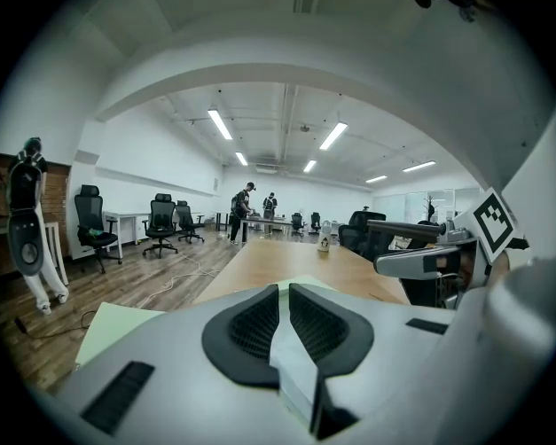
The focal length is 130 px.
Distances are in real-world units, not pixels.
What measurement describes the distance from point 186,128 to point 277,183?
13.633ft

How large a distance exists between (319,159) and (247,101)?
12.755ft

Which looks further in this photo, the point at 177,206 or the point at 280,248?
the point at 177,206

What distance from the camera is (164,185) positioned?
2.679m

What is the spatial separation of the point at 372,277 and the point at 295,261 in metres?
0.387

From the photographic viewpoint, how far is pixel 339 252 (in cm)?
91.6

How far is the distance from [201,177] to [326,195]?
5337 millimetres

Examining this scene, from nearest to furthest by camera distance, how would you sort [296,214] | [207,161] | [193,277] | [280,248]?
1. [280,248]
2. [193,277]
3. [207,161]
4. [296,214]

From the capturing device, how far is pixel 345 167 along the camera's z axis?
18.900 ft

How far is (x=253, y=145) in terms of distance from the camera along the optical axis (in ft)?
14.994

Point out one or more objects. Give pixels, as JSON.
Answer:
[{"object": "folder", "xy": [109, 325]}, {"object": "thin sheet", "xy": [291, 369]}]

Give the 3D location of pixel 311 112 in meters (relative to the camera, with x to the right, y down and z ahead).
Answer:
(0.847, -2.784, 2.755)

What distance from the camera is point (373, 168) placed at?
5.396 m

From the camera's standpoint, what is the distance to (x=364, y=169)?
18.360 ft

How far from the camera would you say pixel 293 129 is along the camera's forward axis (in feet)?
11.903

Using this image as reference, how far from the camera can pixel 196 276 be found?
1.627 metres

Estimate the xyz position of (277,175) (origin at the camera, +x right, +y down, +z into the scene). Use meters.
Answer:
(-0.042, -2.211, 6.027)

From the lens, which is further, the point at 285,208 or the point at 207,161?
the point at 285,208
